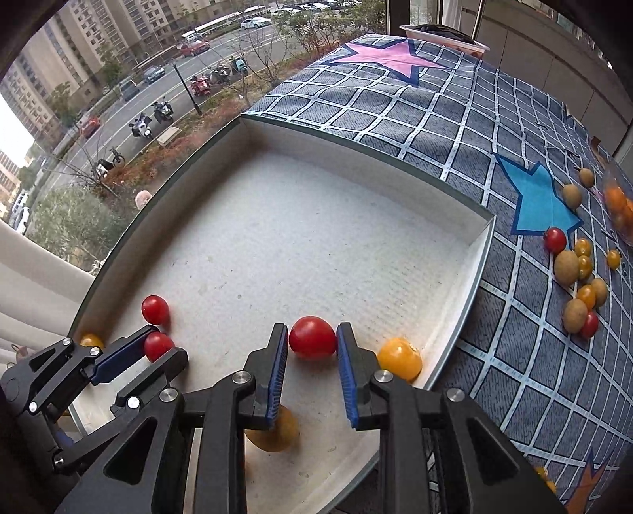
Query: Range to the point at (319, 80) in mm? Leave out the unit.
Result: 246
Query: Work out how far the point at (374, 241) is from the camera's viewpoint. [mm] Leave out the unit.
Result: 149
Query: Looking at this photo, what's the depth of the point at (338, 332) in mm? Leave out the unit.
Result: 115
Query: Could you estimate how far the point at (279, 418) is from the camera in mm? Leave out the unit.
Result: 101
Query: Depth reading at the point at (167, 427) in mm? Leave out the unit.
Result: 51
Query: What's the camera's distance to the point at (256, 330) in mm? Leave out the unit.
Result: 137
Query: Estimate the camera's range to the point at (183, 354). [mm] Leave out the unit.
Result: 126
